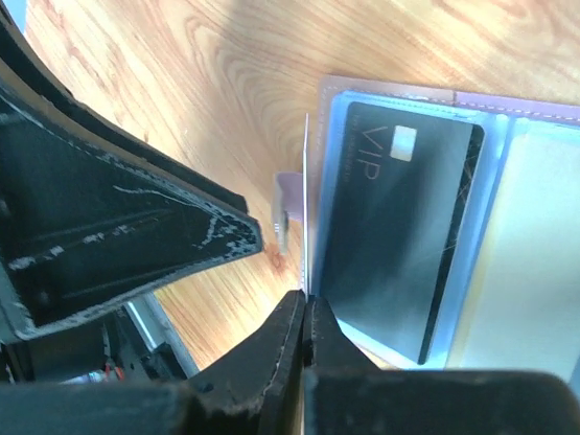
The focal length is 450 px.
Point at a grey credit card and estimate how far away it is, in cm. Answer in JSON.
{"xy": [411, 152], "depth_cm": 15.2}
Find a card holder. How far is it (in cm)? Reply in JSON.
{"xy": [552, 246], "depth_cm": 12.9}
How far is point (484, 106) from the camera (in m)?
0.140
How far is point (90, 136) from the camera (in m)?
0.136
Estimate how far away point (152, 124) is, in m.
0.276
